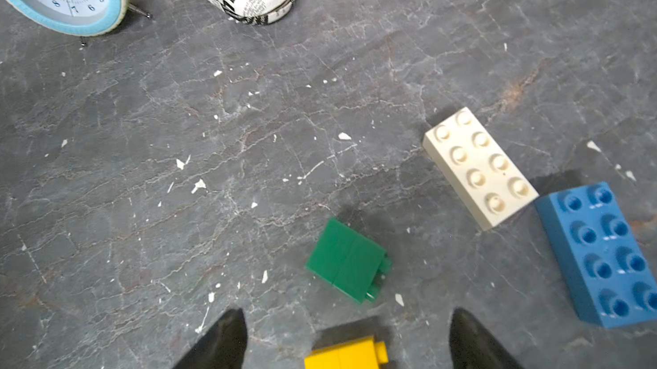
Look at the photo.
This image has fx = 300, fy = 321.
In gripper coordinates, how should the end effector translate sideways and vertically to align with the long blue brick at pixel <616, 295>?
Go 13.0 centimetres to the right and 3.7 centimetres down.
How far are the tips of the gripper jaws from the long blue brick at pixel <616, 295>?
It's 14.1 centimetres.
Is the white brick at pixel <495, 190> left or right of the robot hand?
Pretty sure it's right.
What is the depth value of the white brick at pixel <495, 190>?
Maybe 17.1 centimetres.
